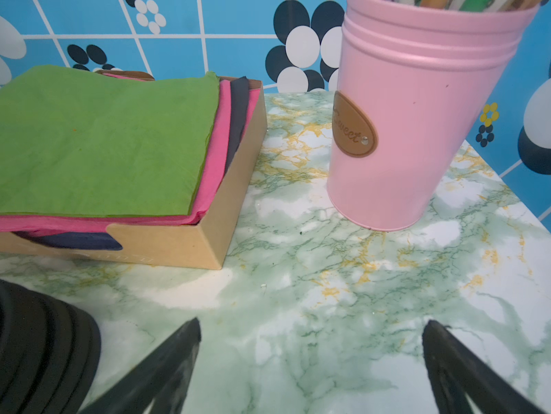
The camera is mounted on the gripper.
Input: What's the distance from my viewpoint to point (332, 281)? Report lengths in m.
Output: 0.181 metres
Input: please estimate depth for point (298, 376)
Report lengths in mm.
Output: 147 millimetres
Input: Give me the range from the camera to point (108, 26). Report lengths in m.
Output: 0.363 metres
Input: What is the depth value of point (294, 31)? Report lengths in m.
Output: 0.352 metres
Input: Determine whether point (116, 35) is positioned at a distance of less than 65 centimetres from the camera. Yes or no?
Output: Yes
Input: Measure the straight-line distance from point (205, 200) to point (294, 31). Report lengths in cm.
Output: 31.6 centimetres
